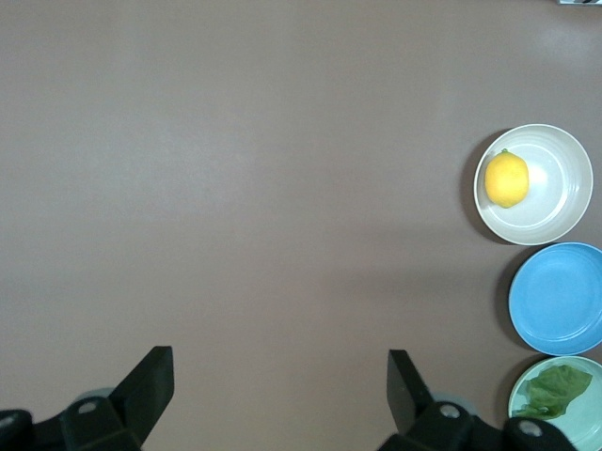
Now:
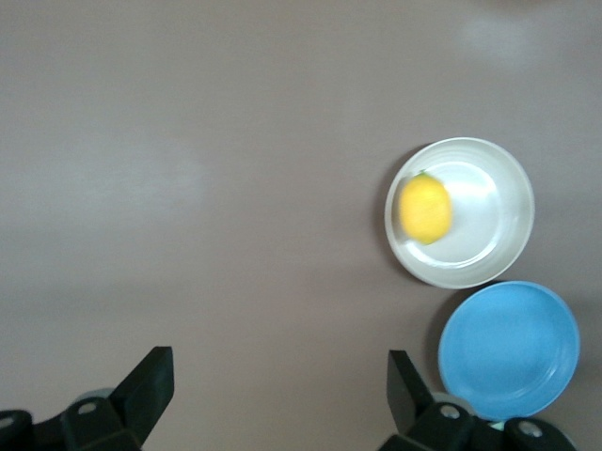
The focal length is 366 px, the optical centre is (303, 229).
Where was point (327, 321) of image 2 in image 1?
[419, 269]
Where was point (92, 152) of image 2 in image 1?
[244, 125]
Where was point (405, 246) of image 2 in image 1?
[486, 210]
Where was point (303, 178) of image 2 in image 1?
[407, 153]
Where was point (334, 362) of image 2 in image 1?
[422, 302]
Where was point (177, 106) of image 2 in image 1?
[312, 91]
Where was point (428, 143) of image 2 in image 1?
[510, 127]
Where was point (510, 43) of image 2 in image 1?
[580, 49]
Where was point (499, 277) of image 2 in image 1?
[560, 238]
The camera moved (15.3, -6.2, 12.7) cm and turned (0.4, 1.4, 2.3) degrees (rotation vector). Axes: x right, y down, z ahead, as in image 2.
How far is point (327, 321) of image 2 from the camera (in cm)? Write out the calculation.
Match in image 1: (419, 269)
Lens distortion: small
With the camera's turn undone = (419, 269) rotated by (-0.4, -1.4, -2.3) degrees = (411, 267)
Shift in x = 411 - 327 = 84 px
Pixels from centre = 411 - 303 = 108 px
Depth = (focal length × move right - pixels from centre × move ahead) / shift = (366 × 15.3 - 108 × 12.7) / 84 = (5599.8 - 1371.6) / 84 = 4228.2 / 84 = 50.3 cm
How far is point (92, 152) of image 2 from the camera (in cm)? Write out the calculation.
Match in image 1: (244, 125)
Lens distortion: small
With the camera's turn undone = (244, 125) rotated by (-0.4, -1.4, -2.3) degrees = (231, 130)
Shift in x = 231 - 92 = 139 px
Pixels from centre = 231 - 303 = -72 px
Depth = (focal length × move right - pixels from centre × move ahead) / shift = (366 × 15.3 - (-72) × 12.7) / 139 = (5599.8 - (-914.4)) / 139 = 6514.2 / 139 = 46.9 cm
